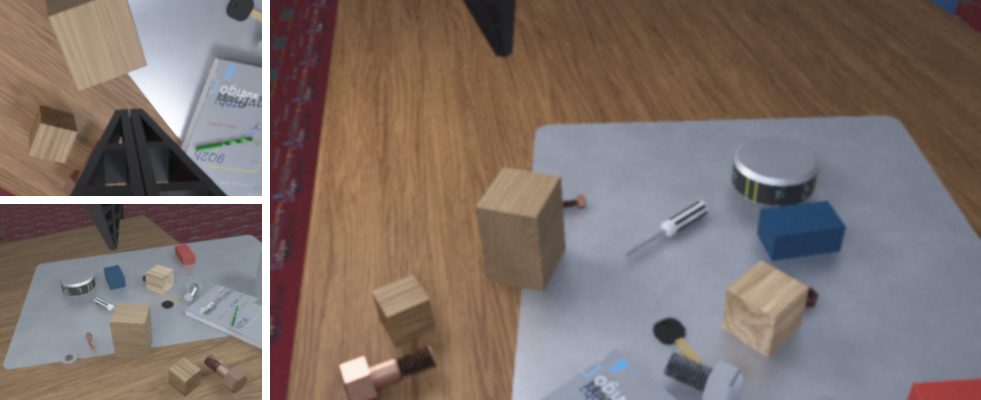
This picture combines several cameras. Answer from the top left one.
Q1. How far to the left or right of where the gripper is pointing is the block @ (94, 30)? Give it in cm.
A1. From here, 1.2 cm to the left.

Q2. Tell me the sideways distance I'd have to cover to line up with the drill bit @ (222, 144). Give it in cm.
A2. From here, 12.1 cm to the right.

Q3. How far in front of the tool tip does the key @ (245, 10) sit along the gripper's axis, ignoring sideways offset? Give it in cm.
A3. About 21.9 cm.

Q4. For the key @ (245, 10), what's the left/right correction for the gripper? Give it in cm.
A4. Approximately 13.2 cm to the right.

Q5. Give the depth of the drill bit @ (222, 144) relative to the camera. Give it in cm.
A5. 38.5 cm or so.

Q6. Distance the end effector must still advance to draw level with the block @ (94, 30)? Give it in cm.
A6. Roughly 11.8 cm.

Q7. From the gripper's perspective, how far above or below its aim is the drill bit @ (222, 144)? Give it in cm.
A7. Estimate: 16.2 cm down.

